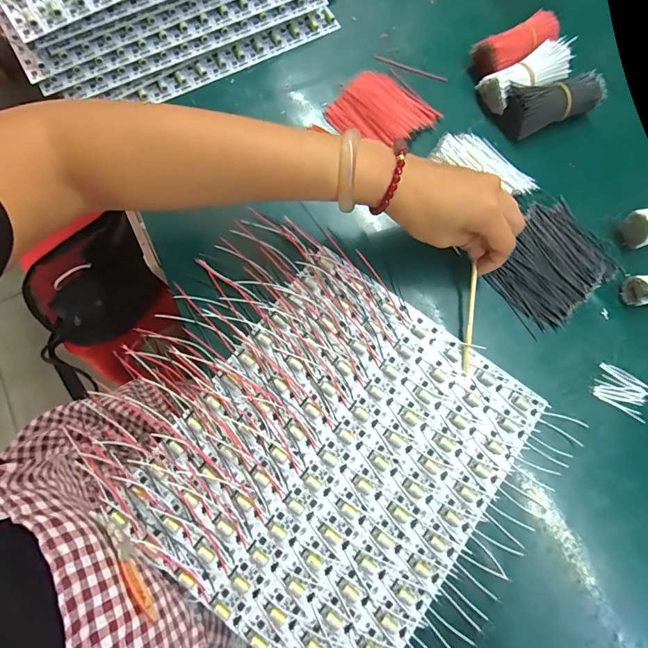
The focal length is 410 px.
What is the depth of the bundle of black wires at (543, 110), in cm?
41.2
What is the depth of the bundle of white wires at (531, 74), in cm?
42.5
